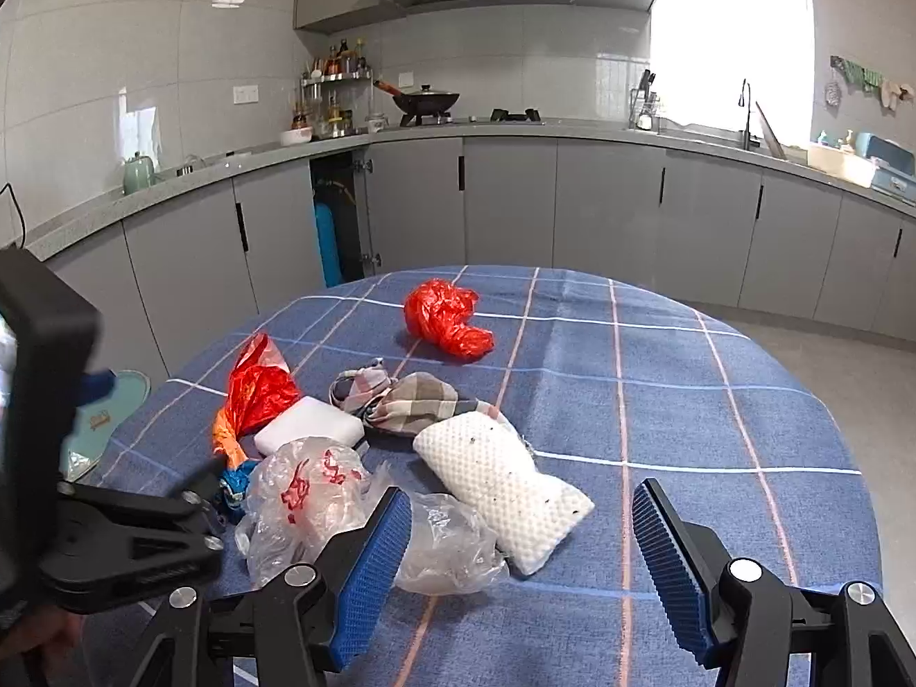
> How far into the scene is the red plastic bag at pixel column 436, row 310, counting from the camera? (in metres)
Somewhere near 0.352 metres.
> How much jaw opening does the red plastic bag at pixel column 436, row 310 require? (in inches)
3.4 inches, roughly.
